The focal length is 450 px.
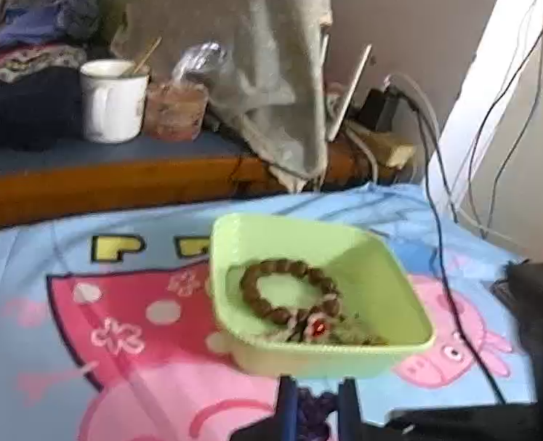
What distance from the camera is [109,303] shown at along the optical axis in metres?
0.35

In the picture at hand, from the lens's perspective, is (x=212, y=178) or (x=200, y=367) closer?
(x=200, y=367)

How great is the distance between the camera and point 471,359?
378 millimetres

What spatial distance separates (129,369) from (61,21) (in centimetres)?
93.7

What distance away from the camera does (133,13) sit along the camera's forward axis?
811 millimetres

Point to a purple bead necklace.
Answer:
[309,433]

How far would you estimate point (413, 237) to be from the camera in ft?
1.86

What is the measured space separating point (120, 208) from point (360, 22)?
56.0cm

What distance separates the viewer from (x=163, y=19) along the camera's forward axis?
69.2 centimetres

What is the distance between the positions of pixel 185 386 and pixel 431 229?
1.425 feet

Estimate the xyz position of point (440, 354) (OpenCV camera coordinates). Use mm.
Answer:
(155, 121, 378)

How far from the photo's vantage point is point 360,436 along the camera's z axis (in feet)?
0.29

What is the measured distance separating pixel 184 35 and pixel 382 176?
0.37 metres

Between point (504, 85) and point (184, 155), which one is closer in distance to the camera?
point (184, 155)

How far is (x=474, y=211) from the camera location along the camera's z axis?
2.435 ft

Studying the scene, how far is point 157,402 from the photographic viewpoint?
27.6cm

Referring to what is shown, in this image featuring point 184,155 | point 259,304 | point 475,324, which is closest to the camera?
point 259,304

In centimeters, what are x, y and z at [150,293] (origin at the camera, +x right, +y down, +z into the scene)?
(-10.4, 6.0, 37.0)
